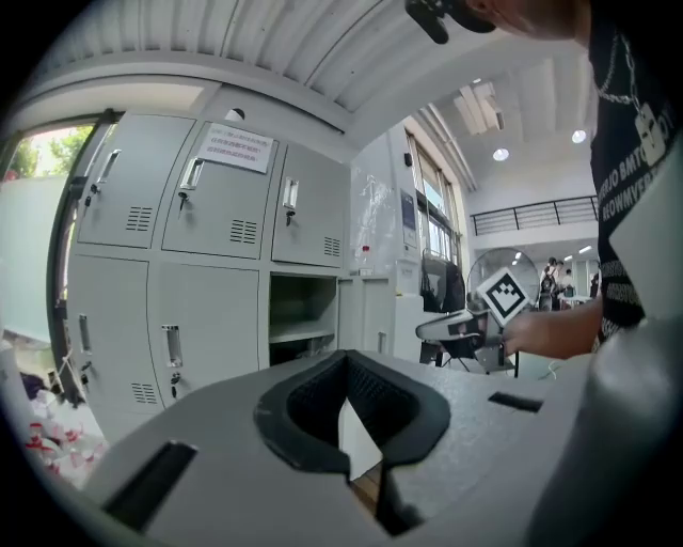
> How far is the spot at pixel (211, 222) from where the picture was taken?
around 13.6 inches
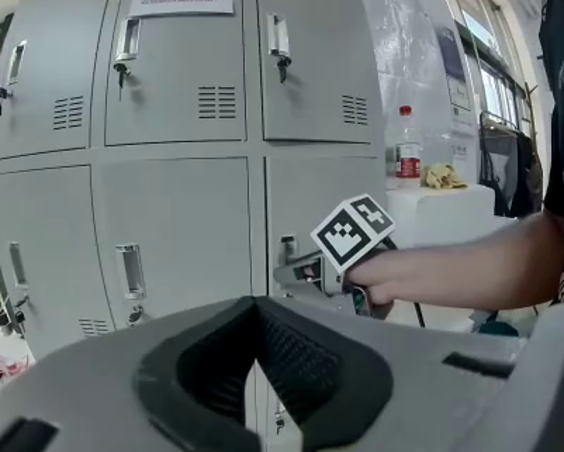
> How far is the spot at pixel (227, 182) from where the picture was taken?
around 14.3 inches
